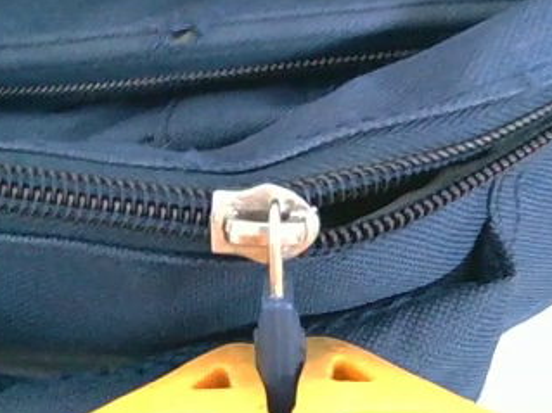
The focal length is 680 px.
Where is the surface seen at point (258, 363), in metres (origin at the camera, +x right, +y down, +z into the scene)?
(-0.002, 0.019, 0.084)

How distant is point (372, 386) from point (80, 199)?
5.4 cm

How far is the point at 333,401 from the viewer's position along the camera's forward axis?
0.076 meters

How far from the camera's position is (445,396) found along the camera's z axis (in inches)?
3.01

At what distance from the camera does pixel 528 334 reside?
0.192m

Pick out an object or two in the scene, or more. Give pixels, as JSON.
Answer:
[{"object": "silver slider", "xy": [265, 225]}]

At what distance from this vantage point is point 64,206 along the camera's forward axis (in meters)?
0.108

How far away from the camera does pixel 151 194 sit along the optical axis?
104mm

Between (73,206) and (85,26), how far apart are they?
0.066 metres

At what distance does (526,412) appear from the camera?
0.609ft

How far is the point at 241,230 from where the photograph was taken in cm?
9.2

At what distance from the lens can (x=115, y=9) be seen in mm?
157

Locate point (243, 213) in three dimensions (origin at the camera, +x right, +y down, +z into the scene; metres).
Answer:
(-0.005, 0.001, 0.095)
